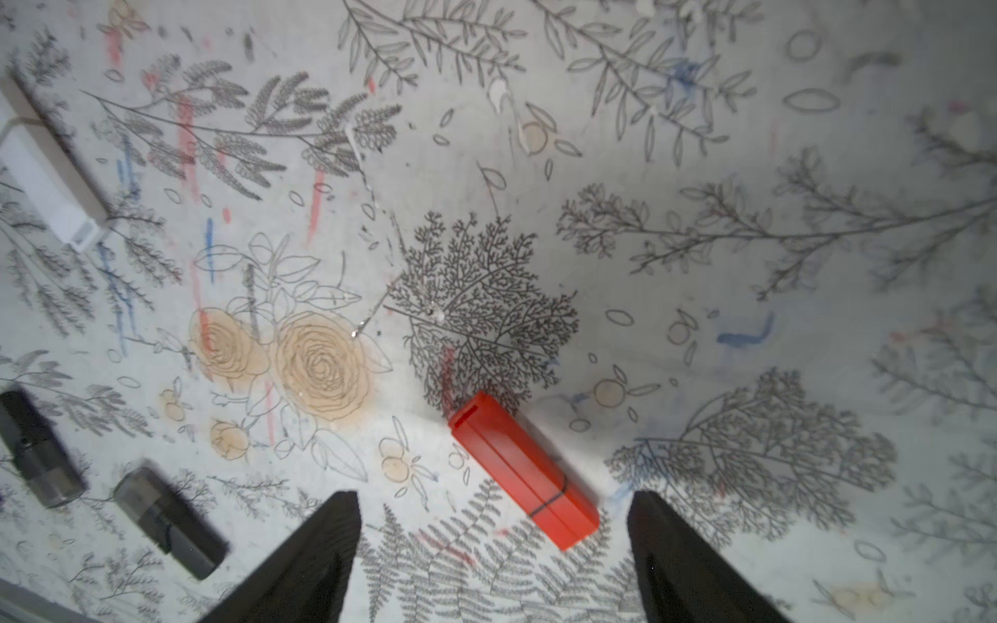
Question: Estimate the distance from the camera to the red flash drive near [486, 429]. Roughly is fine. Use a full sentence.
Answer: The distance from the camera to the red flash drive comes out to 4 inches.

